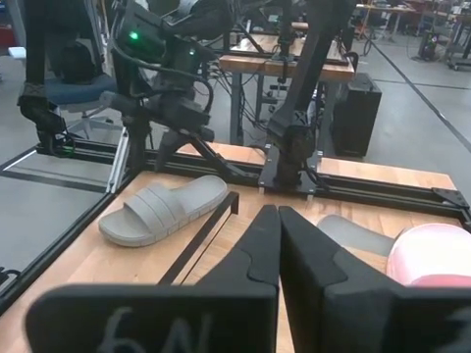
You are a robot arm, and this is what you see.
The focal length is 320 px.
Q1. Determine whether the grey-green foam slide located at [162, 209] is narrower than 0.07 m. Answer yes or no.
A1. No.

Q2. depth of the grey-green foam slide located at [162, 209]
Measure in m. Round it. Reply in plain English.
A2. That's 0.56 m.

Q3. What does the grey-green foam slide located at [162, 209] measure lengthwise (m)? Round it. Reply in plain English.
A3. close to 0.25 m

